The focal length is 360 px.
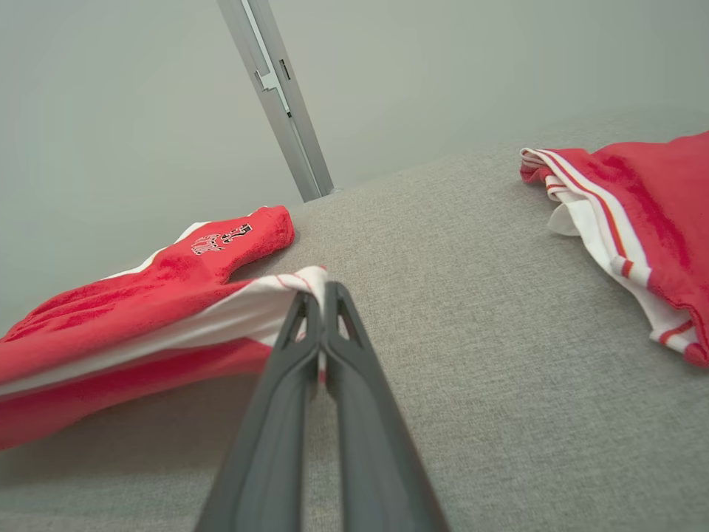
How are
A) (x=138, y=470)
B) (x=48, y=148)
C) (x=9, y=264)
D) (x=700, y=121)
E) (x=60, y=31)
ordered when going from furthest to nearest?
(x=9, y=264)
(x=48, y=148)
(x=60, y=31)
(x=700, y=121)
(x=138, y=470)

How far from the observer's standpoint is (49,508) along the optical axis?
195 mm

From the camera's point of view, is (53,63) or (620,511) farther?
(53,63)

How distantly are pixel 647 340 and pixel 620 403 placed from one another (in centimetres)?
3.7

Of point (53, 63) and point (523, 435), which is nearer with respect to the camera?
point (523, 435)

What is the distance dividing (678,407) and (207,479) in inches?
8.72

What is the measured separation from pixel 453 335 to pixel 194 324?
151mm

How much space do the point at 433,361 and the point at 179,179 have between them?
69.6 cm

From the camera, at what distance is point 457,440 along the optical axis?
0.573 ft

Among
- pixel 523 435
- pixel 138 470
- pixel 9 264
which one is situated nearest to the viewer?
pixel 523 435

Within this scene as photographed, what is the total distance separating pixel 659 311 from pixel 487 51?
0.615 m

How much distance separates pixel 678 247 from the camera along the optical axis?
0.198 meters

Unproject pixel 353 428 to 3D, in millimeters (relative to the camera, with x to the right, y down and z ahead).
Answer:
(0, 29, 65)

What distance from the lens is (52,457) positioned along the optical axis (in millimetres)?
224

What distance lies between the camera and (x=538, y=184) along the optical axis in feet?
1.036

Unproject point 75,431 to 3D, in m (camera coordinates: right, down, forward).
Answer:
(-0.201, 0.120, 0.237)

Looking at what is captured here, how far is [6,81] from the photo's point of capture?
1.893 feet

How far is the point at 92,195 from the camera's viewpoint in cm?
72.0

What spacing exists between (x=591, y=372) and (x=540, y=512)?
0.225ft

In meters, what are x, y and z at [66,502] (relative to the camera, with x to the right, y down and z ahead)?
(-0.176, 0.146, 0.197)

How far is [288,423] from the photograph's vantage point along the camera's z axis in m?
0.064

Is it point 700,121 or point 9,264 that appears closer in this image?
point 700,121

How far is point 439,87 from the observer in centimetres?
67.8
